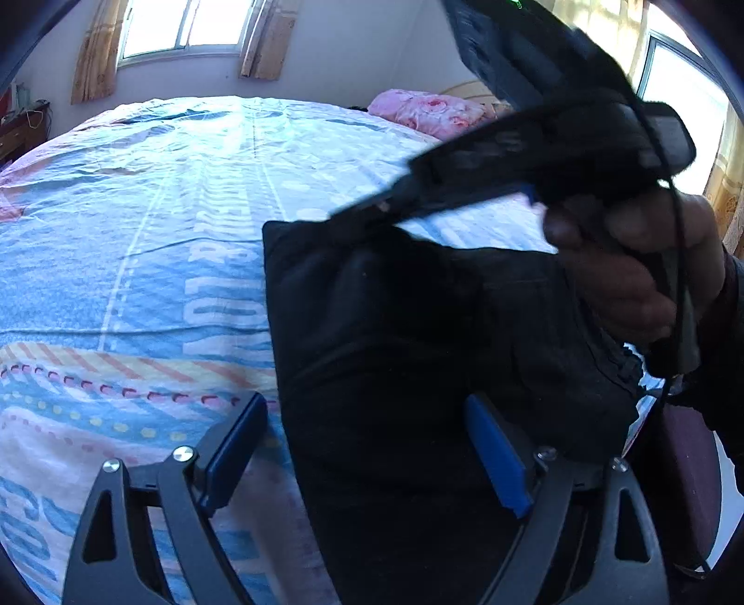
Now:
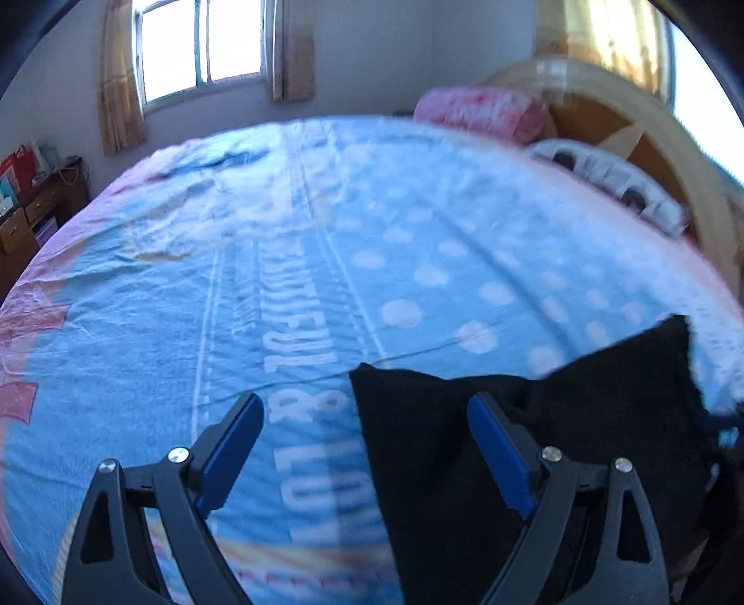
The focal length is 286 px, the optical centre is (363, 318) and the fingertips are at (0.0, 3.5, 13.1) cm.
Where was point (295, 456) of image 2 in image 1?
[203, 283]
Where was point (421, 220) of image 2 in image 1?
[348, 171]
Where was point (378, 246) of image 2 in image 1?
[307, 180]
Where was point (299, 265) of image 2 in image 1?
[237, 182]
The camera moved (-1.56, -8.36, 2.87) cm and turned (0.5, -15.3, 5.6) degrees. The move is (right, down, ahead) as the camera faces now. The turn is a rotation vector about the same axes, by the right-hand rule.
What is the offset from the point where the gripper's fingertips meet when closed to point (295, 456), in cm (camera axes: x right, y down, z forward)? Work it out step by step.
Match in image 1: (203, 283)
Lens distortion: too large to triangulate
Depth ~ 13.6 cm
Right of the camera ~ -3.6 cm
Down from the camera ~ 7.3 cm
Offset = (right, down, depth) - fingertips = (-3.6, 7.3, 13.6) - (0.0, 3.5, 13.1) = (-3.6, 3.8, 0.5) cm
Between the fingers? no
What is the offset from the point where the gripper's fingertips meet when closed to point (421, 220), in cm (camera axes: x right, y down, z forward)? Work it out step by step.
Match in image 1: (348, 171)
Lens distortion: too large to triangulate
Depth ~ 31.6 cm
Right of the camera ~ 6.9 cm
Down from the camera ~ -11.5 cm
Offset = (right, down, depth) - fingertips = (6.9, -11.5, 31.6) - (0.0, 3.5, 13.1) = (6.9, -15.0, 18.5) cm
Between the fingers? no
